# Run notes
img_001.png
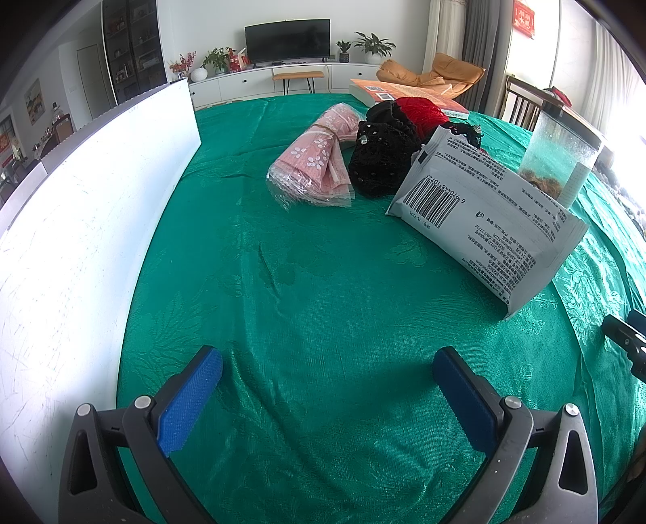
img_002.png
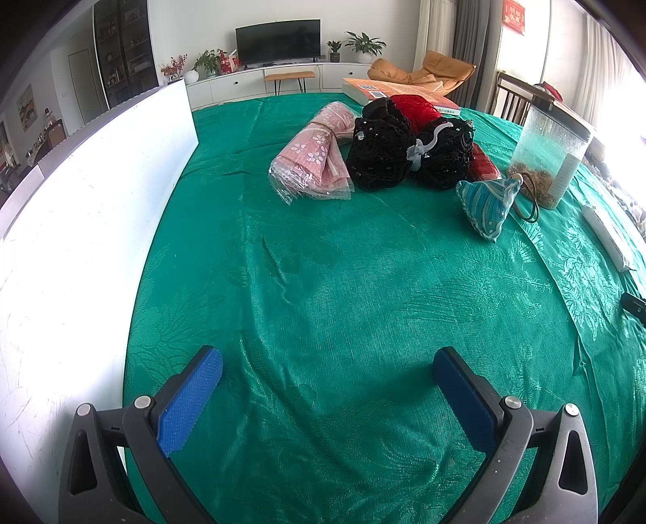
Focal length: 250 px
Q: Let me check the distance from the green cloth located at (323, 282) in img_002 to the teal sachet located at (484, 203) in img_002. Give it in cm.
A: 12.5 cm
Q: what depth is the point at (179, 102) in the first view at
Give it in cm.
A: 18.6 cm
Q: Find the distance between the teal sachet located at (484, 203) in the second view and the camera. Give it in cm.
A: 14.4 cm
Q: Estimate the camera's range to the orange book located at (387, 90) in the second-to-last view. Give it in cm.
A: 35.3 cm
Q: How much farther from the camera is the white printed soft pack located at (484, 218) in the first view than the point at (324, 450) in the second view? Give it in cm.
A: 3.9 cm
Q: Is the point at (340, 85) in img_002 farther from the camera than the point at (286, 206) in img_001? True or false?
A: true
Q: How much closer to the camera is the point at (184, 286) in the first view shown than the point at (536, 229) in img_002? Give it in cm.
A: 3.7 cm
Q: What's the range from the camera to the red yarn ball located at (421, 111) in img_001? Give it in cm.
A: 20.0 cm
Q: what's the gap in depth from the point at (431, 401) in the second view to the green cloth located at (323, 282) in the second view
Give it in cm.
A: 3.9 cm
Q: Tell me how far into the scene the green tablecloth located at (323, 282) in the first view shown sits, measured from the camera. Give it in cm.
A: 13.8 cm
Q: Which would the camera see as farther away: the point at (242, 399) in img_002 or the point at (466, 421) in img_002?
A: the point at (242, 399) in img_002
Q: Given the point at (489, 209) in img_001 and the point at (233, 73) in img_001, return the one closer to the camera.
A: the point at (489, 209) in img_001
